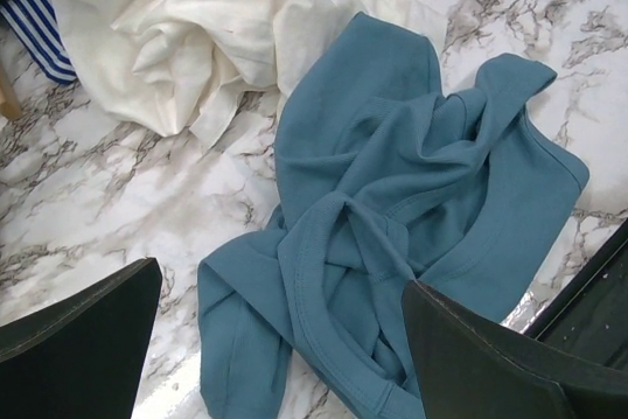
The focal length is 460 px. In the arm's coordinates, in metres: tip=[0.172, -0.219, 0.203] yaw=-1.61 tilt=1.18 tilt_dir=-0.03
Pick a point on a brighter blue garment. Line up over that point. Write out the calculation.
Brighter blue garment: pixel (409, 181)
Going straight down, the gripper lands at: (293, 332)
Offset right in the image ≈ 0.078 m
Offset up in the image ≈ 0.096 m
Image right, in the arm's axes = (cos(yaw), sin(yaw)) = (cos(-1.61), sin(-1.61)) = (-0.039, -0.999)
Image up, in the arm's axes = (-sin(yaw), cos(yaw)) = (0.999, -0.039)
Move = offset right × image right + offset up × image up = 0.078 × (-0.039, -0.999) + 0.096 × (0.999, -0.039) = (0.093, -0.082) m
New position = tip + move = (0.172, -0.219) + (0.093, -0.082) = (0.265, -0.301) m
Length of the move = √(0.093² + (-0.082)²) = 0.124 m
Lined up before moving (within 0.02 m)? 0.124 ≥ 0.02, so no
